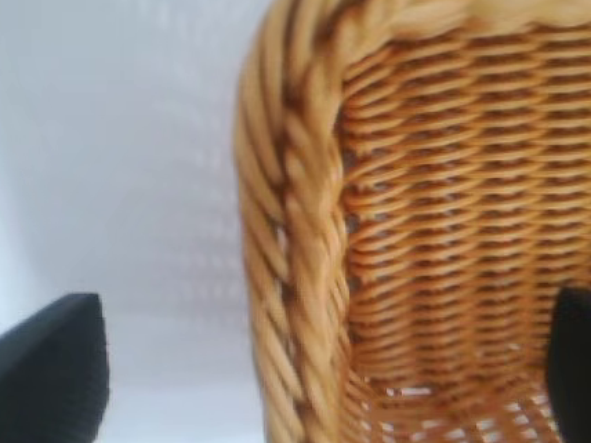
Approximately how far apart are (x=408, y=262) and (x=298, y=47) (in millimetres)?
114

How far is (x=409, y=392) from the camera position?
243mm

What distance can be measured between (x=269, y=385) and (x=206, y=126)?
0.317ft

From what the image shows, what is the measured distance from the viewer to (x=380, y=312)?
0.739 feet

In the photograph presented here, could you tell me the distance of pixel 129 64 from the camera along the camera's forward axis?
0.669ft

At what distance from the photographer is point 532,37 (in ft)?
0.65

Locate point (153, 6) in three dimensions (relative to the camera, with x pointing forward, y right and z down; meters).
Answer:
(0.199, -0.039, -0.060)

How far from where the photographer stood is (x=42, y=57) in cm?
19.9

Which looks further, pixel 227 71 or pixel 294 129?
pixel 227 71

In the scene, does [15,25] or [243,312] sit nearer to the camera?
[15,25]

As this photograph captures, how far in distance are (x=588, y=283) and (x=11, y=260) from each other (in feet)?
0.61

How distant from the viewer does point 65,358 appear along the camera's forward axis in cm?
11.0

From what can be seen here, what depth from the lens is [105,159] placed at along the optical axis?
21.3 centimetres

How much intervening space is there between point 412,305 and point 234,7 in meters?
0.11

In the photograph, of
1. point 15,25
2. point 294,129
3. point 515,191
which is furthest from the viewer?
point 515,191

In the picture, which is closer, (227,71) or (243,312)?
(227,71)

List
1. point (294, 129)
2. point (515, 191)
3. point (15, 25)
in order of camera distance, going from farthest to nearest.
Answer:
point (515, 191) > point (15, 25) > point (294, 129)

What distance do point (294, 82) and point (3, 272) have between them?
0.14 meters

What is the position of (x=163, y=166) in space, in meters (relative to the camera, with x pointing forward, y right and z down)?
(0.217, -0.039, -0.017)

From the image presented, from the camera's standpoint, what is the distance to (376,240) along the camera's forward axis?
0.701ft

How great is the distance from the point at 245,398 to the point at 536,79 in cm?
14.4

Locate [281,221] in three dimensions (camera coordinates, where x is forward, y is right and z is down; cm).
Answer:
(13.2, -0.3, 0.0)

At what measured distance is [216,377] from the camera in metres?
0.25
